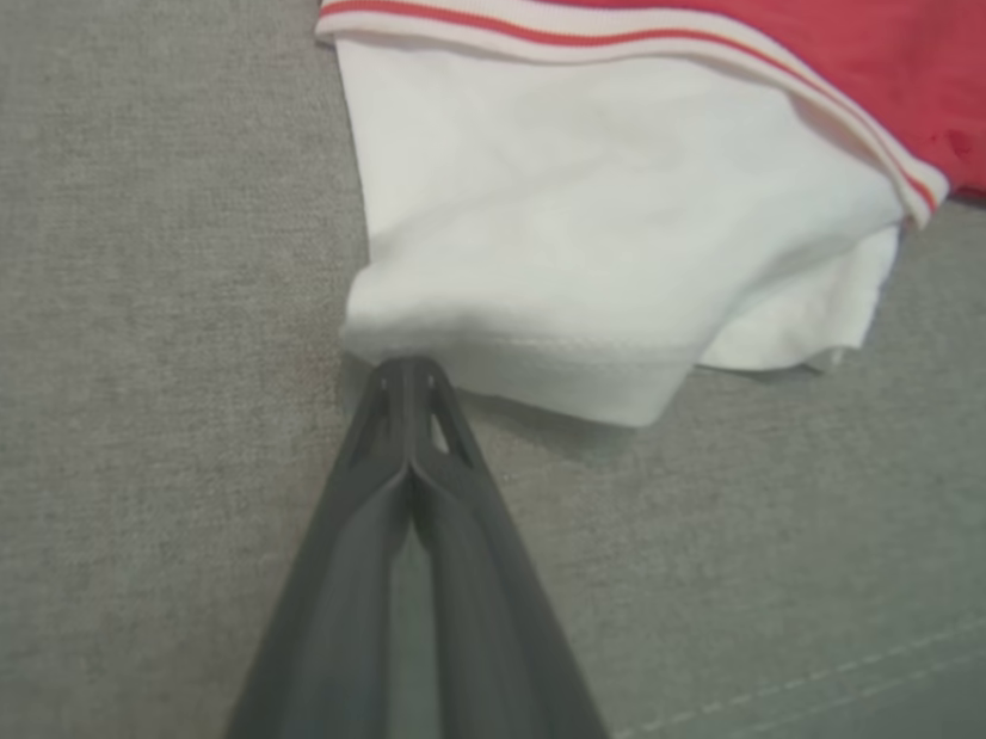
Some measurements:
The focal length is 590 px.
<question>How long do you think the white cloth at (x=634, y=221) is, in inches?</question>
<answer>At its longest, the white cloth at (x=634, y=221) measures roughly 4.5 inches.</answer>
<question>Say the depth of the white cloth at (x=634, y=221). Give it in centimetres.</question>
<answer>Measured from the camera, the white cloth at (x=634, y=221) is 10.5 centimetres away.</answer>
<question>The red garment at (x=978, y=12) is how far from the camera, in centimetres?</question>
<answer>The camera is separated from the red garment at (x=978, y=12) by 19.3 centimetres.</answer>
